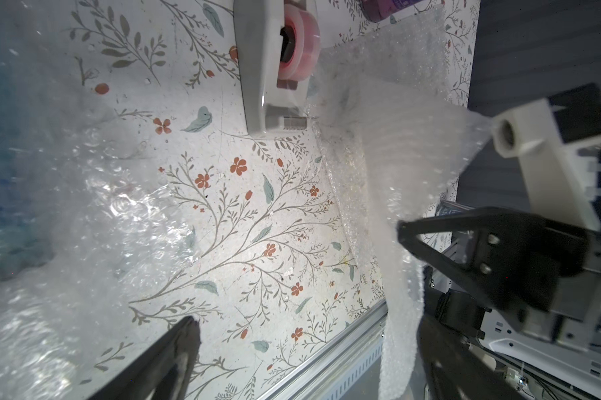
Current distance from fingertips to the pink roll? 6.9 inches
